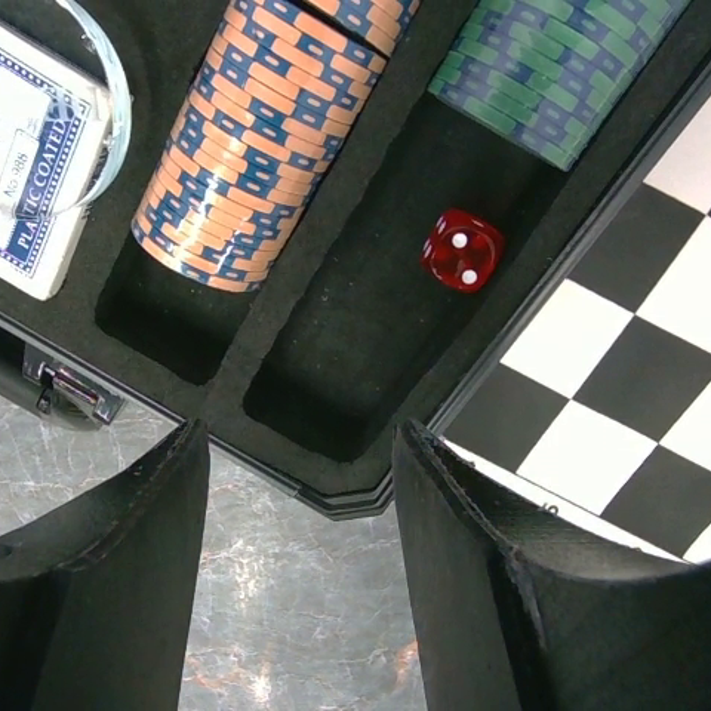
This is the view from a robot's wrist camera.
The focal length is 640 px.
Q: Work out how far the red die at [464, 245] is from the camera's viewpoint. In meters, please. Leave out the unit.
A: 0.174
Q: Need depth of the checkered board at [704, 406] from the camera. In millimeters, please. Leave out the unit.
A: 226
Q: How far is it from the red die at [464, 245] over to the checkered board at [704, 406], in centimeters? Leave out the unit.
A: 12.1
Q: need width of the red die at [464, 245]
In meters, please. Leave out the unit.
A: 0.019
